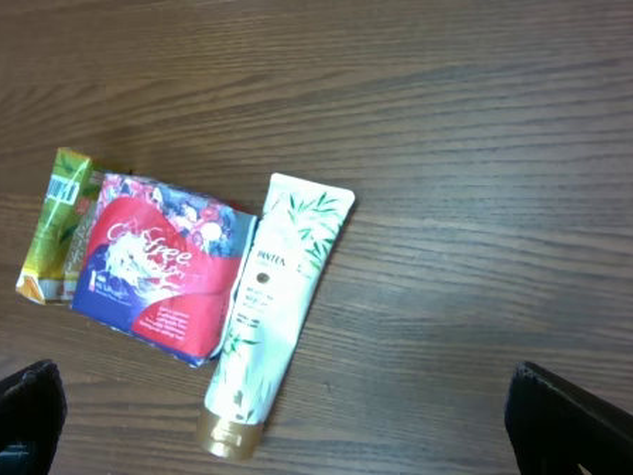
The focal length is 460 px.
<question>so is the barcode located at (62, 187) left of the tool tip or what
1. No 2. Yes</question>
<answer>2. Yes</answer>
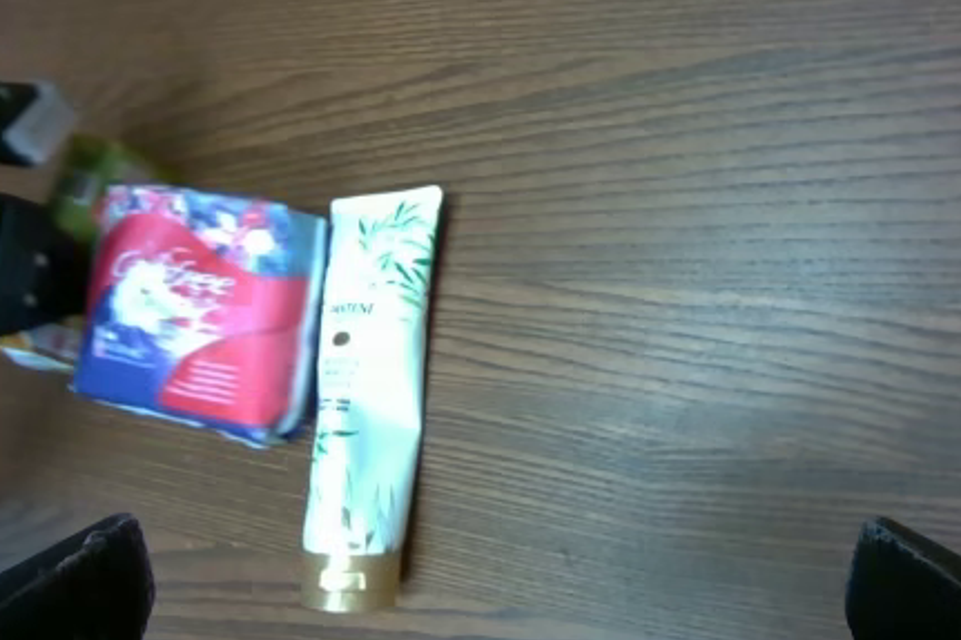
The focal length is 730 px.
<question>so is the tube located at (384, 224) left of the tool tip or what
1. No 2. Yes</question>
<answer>2. Yes</answer>
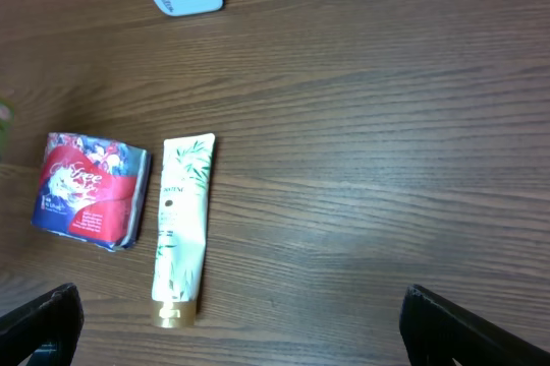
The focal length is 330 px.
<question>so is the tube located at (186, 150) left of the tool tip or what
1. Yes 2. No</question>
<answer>1. Yes</answer>
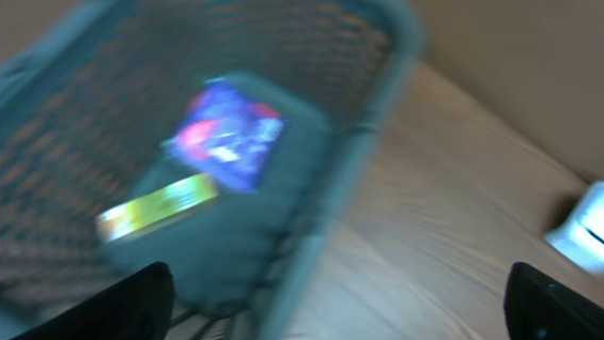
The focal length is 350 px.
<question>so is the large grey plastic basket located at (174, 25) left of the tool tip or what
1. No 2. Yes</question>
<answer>2. Yes</answer>
